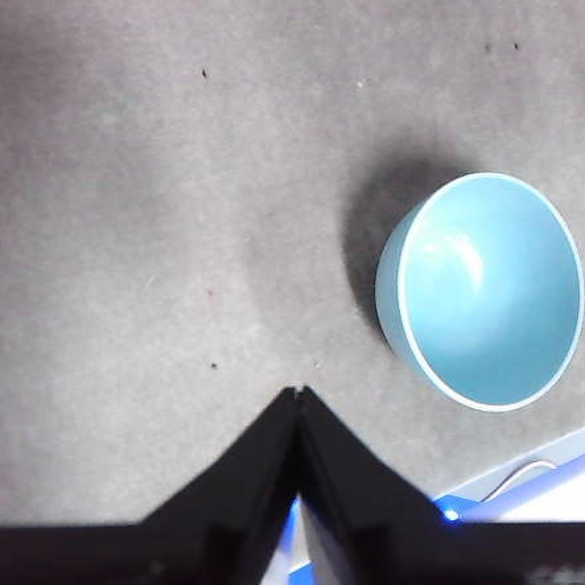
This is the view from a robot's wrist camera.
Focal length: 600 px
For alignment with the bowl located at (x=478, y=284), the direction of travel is right.
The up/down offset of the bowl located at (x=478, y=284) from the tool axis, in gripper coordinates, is 0.057 m down.
